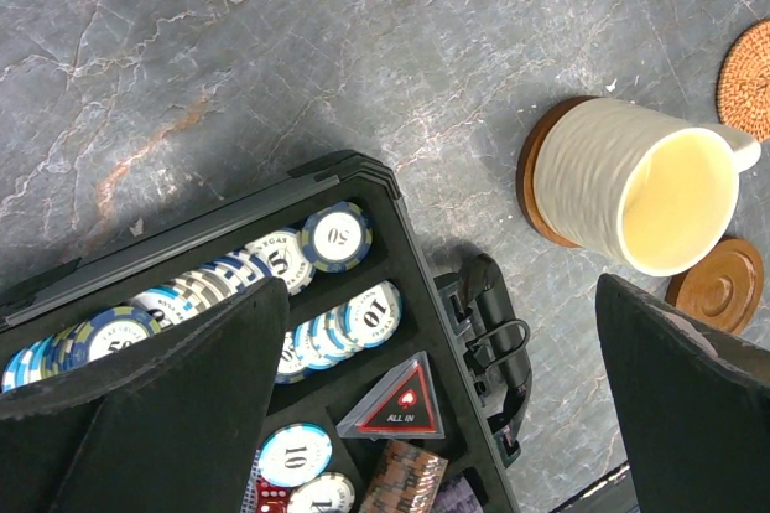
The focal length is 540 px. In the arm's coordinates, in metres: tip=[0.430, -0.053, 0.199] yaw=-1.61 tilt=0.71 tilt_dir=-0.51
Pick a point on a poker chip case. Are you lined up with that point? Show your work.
Poker chip case: pixel (88, 284)
Spot straight below the gripper: (341, 189)
Error right in the image ~ -0.116 m
Error up in the image ~ -0.034 m
Image right, in the arm's axes = (cos(yaw), sin(yaw)) = (cos(-1.61), sin(-1.61)) = (-0.039, -0.999)
Image up, in the arm's axes = (-sin(yaw), cos(yaw)) = (0.999, -0.039)
Move = error right * image right + error up * image up = -0.116 * (-0.039, -0.999) + (-0.034) * (0.999, -0.039) = (-0.029, 0.117) m
Goal = tip + move = (0.430, -0.053) + (-0.029, 0.117) = (0.401, 0.064) m
Length of the move = sqrt((-0.029)**2 + 0.117**2) = 0.121 m
Lined up (within 0.02 m)? 0.121 >= 0.02, so no
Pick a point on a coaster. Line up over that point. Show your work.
Coaster: pixel (766, 61)
Spot straight below the gripper: (341, 189)
Error right in the image ~ 0.356 m
Error up in the image ~ 0.067 m
Image right, in the arm's axes = (cos(yaw), sin(yaw)) = (cos(-1.61), sin(-1.61)) = (-0.039, -0.999)
Image up, in the arm's axes = (-sin(yaw), cos(yaw)) = (0.999, -0.039)
Move = error right * image right + error up * image up = 0.356 * (-0.039, -0.999) + 0.067 * (0.999, -0.039) = (0.053, -0.358) m
Goal = tip + move = (0.430, -0.053) + (0.053, -0.358) = (0.483, -0.411) m
Length of the move = sqrt(0.053**2 + (-0.358)**2) = 0.362 m
Lined up to begin with (within 0.02 m)? 0.362 >= 0.02, so no
